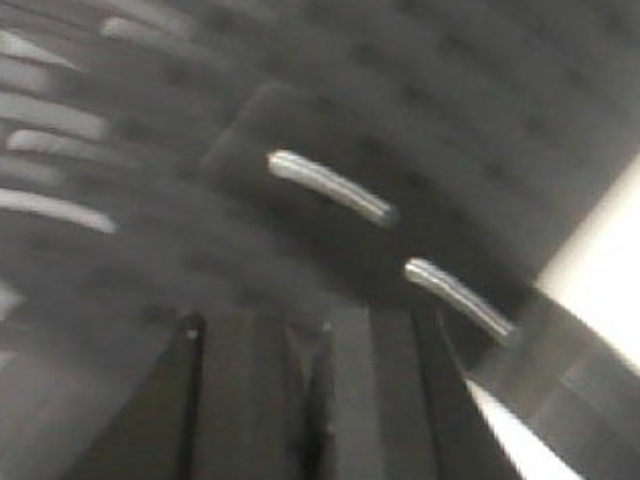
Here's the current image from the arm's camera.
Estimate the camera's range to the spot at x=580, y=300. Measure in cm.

The depth is 25.8 cm.

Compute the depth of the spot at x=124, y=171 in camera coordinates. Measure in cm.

Close to 22.3 cm.

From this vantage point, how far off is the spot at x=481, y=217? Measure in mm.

I'd estimate 247 mm.

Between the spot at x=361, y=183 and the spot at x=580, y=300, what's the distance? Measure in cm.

The distance is about 6.6 cm.

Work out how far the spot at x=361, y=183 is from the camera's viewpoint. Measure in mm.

It's 238 mm away.

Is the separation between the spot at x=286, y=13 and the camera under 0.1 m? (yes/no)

No.

